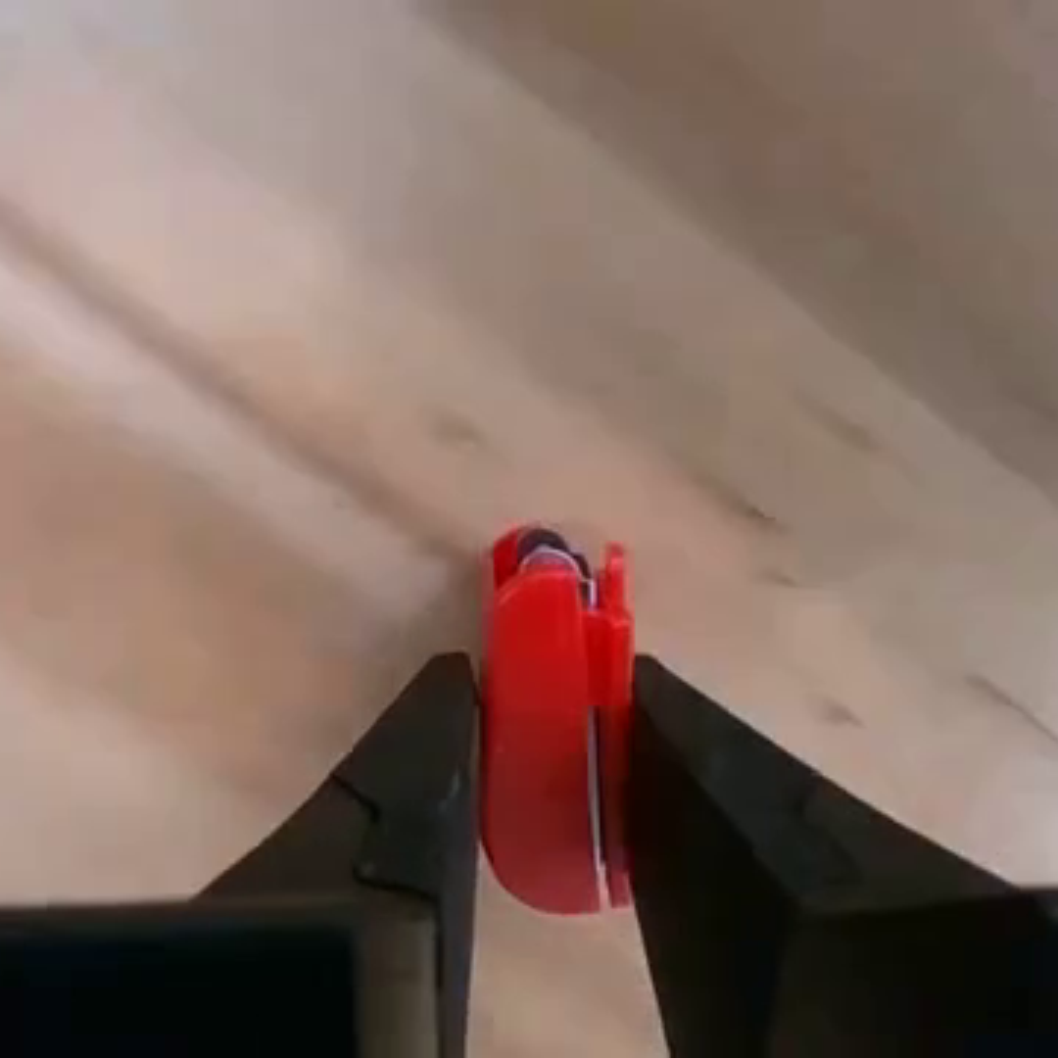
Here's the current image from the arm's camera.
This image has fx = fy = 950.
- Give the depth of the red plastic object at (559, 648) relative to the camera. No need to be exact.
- 9 cm.
